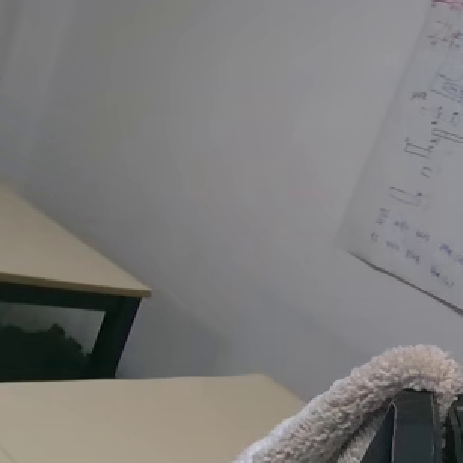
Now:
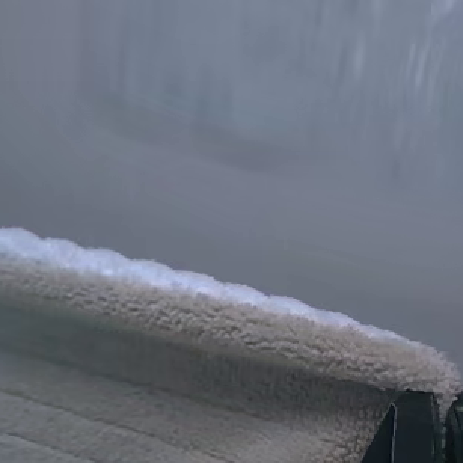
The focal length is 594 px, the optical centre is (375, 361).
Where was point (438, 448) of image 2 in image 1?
on the gripper
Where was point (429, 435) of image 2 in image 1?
on the gripper
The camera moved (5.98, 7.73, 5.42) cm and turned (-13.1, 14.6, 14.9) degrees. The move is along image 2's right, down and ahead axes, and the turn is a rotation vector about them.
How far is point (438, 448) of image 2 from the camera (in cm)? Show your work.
Match in image 1: it moves with the camera, so can't triangulate
Estimated depth ≈ 10.3 cm
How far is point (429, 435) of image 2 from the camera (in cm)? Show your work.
Match in image 1: it moves with the camera, so can't triangulate
Estimated depth ≈ 10.6 cm
